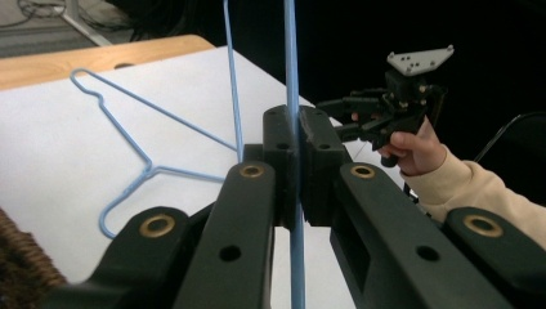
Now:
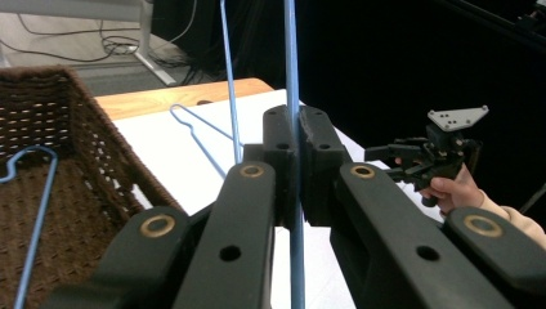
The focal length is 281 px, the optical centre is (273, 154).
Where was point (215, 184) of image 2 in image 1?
[130, 166]
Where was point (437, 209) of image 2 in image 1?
[397, 168]
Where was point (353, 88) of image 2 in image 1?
[311, 44]
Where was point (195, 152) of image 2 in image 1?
[104, 128]
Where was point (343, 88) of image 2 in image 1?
[300, 44]
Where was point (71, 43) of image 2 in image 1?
out of view
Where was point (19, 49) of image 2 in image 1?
out of view
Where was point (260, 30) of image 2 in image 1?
out of view
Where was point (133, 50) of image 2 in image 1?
[60, 12]
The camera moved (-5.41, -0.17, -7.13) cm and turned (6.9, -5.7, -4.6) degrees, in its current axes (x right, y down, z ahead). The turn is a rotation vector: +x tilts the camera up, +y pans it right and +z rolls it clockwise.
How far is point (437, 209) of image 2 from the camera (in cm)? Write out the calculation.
In image 1: (397, 168)
Lens distortion: small
With the camera's turn undone = (397, 168) rotated by (-6.9, 5.7, 4.6) degrees = (431, 216)
Shift in y = 216 − 209 = 7 px, too small to triangulate
Depth ≈ 56.9 cm
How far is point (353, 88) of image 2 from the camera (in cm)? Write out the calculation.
In image 1: (311, 44)
Lens distortion: small
With the camera's turn undone = (311, 44) rotated by (-6.9, 5.7, 4.6) degrees = (345, 84)
Shift in x = 345 − 353 = -8 px, too small to triangulate
Depth ≈ 131.9 cm
